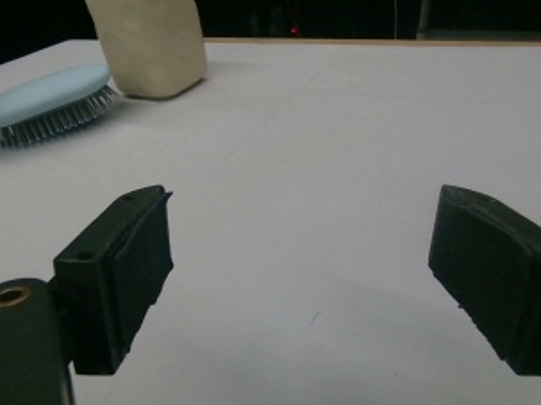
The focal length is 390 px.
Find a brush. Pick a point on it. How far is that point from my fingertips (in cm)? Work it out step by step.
Where the fingertips would meet: at (299, 222), depth ≈ 11.2 cm
Brush: at (45, 107), depth ≈ 31.9 cm
Forward = object depth - fingertip depth = 31.9 - 11.2 = 20.7 cm
Right of the fingertips ≈ -19.3 cm
Down from the fingertips ≈ -8.2 cm
Total distance = √(forward² + right² + down²) = √(20.7² + (-19.3)² + (-8.2)²) = 29.5 cm
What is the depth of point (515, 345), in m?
0.07
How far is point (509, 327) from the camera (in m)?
0.07
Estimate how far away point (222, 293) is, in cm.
17.3
